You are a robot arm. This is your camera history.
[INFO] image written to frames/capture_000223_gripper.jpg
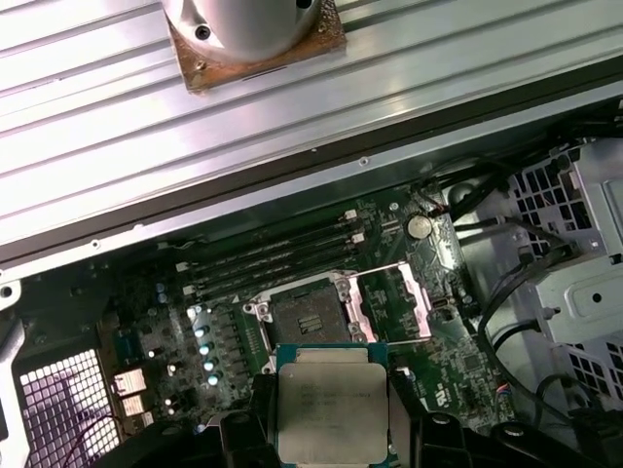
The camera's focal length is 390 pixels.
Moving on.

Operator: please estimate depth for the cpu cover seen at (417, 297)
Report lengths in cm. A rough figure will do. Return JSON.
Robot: {"result_cm": 28}
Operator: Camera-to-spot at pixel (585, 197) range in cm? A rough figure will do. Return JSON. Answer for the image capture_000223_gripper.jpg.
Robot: {"result_cm": 26}
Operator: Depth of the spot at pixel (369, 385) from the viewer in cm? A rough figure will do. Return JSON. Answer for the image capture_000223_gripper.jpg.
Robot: {"result_cm": 15}
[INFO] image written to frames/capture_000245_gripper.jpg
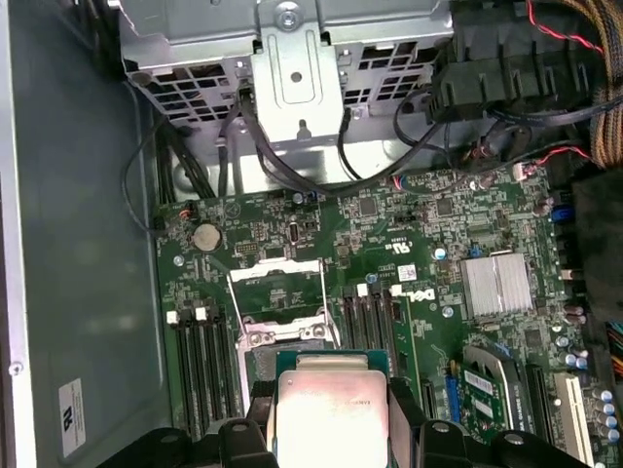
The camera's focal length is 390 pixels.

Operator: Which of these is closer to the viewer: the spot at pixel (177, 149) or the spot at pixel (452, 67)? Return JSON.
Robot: {"result": "spot at pixel (452, 67)"}
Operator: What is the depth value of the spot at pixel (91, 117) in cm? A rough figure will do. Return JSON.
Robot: {"result_cm": 22}
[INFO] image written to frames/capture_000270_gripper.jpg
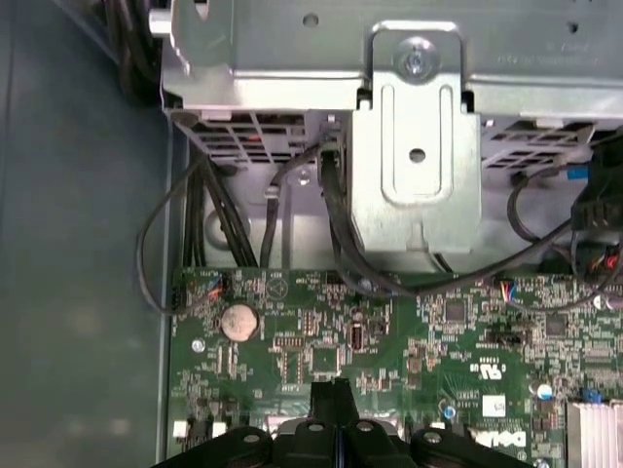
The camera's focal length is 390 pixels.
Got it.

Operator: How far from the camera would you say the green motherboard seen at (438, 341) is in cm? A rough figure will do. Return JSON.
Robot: {"result_cm": 22}
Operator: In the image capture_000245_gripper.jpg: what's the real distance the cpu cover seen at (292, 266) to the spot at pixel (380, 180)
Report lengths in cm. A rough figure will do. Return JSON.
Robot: {"result_cm": 9}
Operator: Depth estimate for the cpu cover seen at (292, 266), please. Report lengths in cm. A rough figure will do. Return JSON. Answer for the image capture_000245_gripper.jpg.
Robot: {"result_cm": 29}
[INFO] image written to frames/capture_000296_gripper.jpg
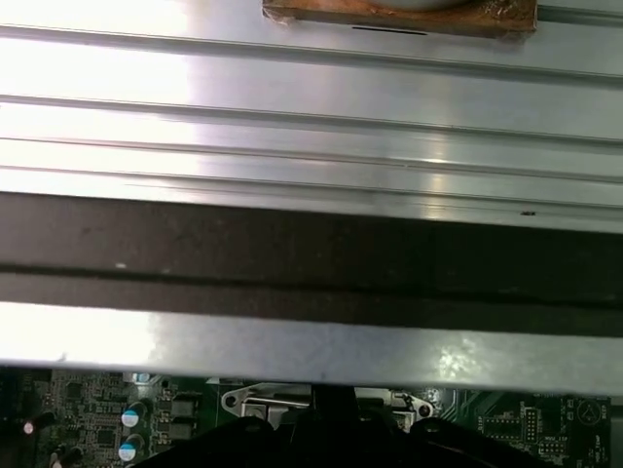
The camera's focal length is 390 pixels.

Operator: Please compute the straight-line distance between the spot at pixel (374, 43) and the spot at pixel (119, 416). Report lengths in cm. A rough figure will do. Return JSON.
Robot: {"result_cm": 24}
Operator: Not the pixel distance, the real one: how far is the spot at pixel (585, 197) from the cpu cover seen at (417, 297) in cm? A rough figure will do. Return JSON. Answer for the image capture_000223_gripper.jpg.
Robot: {"result_cm": 13}
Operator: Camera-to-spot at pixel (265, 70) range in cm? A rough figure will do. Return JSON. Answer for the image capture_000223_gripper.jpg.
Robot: {"result_cm": 36}
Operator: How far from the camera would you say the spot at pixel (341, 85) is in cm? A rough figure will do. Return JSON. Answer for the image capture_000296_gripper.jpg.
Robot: {"result_cm": 22}
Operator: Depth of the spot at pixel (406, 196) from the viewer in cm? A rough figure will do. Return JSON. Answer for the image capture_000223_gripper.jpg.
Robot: {"result_cm": 34}
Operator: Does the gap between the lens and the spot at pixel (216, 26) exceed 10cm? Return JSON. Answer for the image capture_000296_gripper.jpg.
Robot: {"result": true}
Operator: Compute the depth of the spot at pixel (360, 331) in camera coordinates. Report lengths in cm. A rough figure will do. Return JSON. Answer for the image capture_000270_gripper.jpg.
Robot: {"result_cm": 21}
